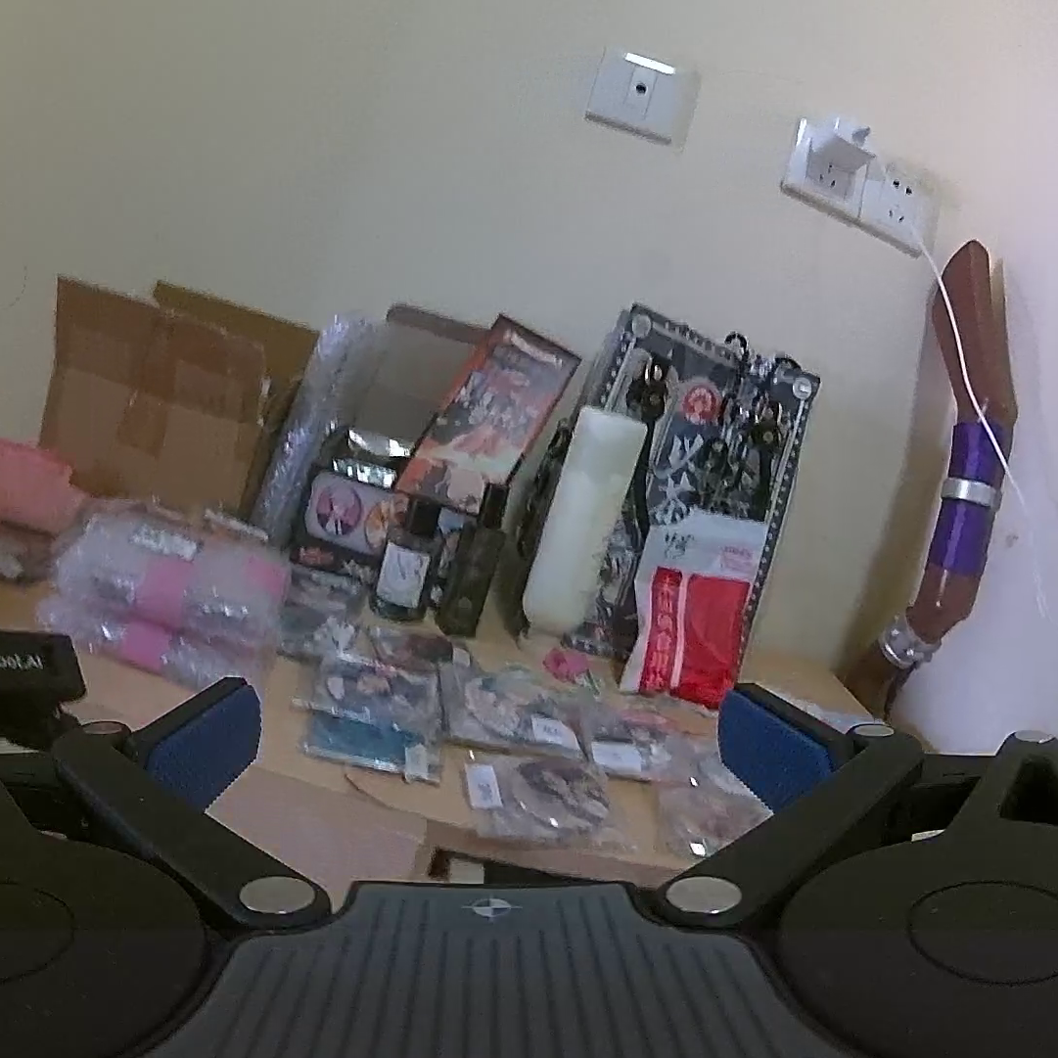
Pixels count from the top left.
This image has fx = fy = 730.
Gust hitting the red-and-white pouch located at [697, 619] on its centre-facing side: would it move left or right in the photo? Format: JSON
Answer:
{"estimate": "right"}
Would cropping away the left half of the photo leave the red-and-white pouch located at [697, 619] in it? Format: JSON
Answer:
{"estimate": "yes"}
